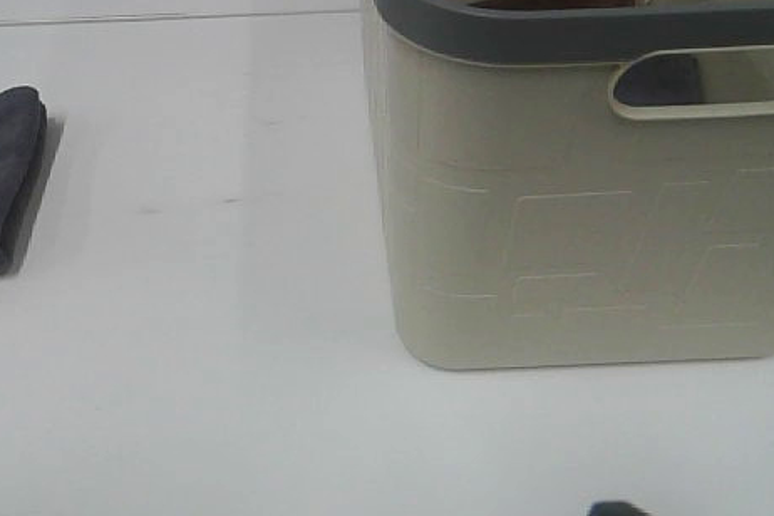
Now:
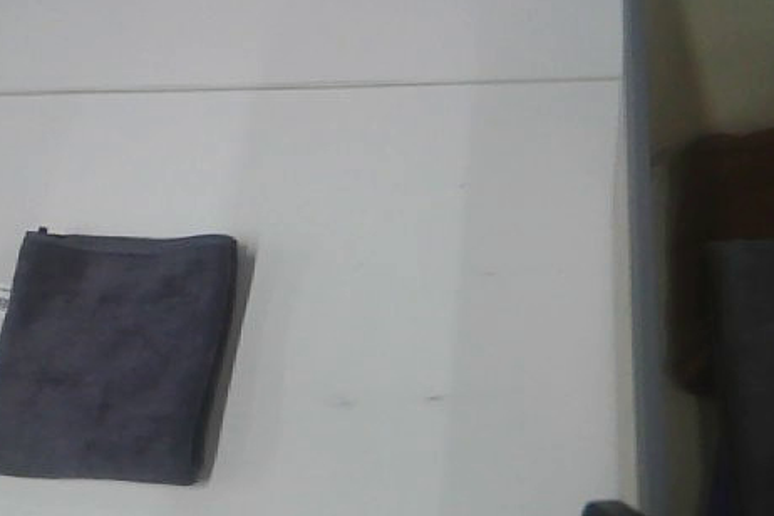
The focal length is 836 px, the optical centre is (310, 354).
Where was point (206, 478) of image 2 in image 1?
[17, 270]
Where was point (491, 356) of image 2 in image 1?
[278, 170]
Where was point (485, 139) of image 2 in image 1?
[261, 47]
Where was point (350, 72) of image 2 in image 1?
[146, 13]
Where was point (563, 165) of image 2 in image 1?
[325, 58]
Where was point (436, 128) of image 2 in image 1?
[221, 42]
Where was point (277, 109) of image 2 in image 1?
[81, 37]
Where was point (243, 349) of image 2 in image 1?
[52, 184]
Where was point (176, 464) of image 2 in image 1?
out of view
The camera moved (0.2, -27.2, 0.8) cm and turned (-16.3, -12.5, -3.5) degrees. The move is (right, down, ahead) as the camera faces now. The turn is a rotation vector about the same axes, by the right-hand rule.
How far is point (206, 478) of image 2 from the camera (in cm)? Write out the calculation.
Same point in image 1: (17, 270)
Lens distortion: small
Corrected for the turn = (17, 270) rotated by (16.3, 12.5, 3.5) degrees = (210, 13)
Shift in y = 13 − 478 = -465 px
Pixels from centre = 13 − 354 = -341 px
Depth = (focal length × move down − pixels from centre × move ahead) ÷ shift = (836 × (-27.2) − (-341) × 0.8) ÷ (-465) = (-22739.2 − (-272.8)) ÷ (-465) = -22466.4 ÷ (-465) = 48.3 cm
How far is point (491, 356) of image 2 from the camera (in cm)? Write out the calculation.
Same point in image 1: (278, 170)
Lens distortion: small
Corrected for the turn = (278, 170) rotated by (16.3, 12.5, 3.5) degrees = (491, -107)
Shift in y = -107 − 356 = -463 px
Pixels from centre = -107 − 354 = -461 px
Depth = (focal length × move down − pixels from centre × move ahead) ÷ shift = (836 × (-27.2) − (-461) × 0.8) ÷ (-463) = (-22739.2 − (-368.8)) ÷ (-463) = -22370.4 ÷ (-463) = 48.3 cm
